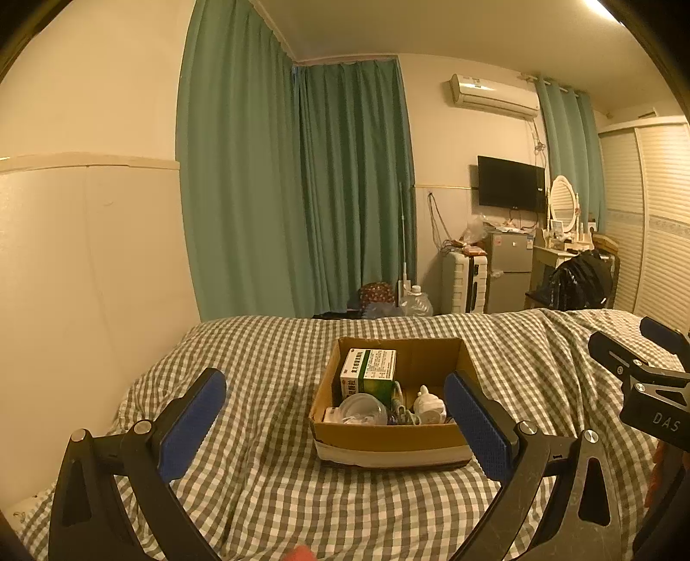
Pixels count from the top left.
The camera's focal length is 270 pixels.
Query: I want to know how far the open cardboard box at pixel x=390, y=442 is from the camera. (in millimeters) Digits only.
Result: 269
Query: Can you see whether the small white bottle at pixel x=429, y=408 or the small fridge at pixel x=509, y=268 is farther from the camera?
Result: small fridge
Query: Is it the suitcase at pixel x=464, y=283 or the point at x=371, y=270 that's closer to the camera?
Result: suitcase at pixel x=464, y=283
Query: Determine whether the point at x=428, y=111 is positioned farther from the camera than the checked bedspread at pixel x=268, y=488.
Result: yes
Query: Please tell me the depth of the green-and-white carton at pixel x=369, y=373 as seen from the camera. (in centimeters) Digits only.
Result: 37.3
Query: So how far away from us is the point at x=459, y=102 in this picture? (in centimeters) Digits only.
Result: 168.2
